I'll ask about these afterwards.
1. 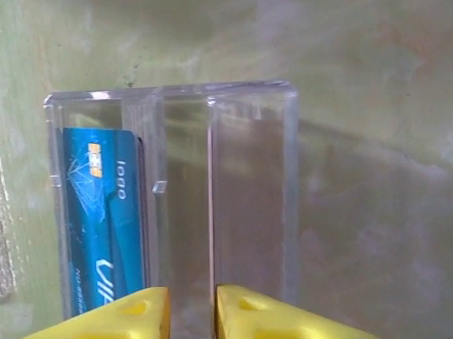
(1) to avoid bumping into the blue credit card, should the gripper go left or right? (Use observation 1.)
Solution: right
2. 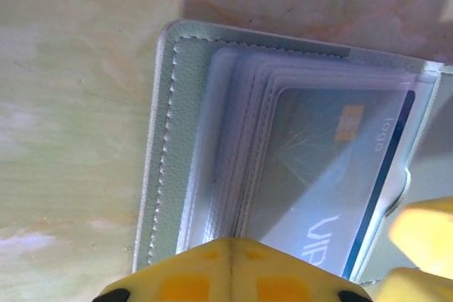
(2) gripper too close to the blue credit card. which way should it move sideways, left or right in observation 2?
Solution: left
